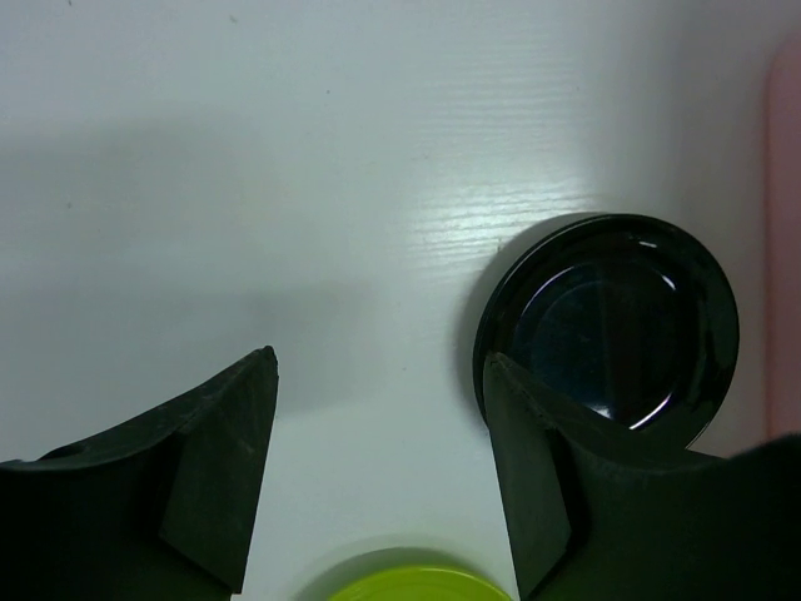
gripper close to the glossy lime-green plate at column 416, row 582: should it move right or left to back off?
left
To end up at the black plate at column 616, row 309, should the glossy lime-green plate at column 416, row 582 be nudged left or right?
right
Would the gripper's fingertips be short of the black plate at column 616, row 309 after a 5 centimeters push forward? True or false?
true
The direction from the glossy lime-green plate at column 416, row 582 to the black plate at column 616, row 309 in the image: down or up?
up
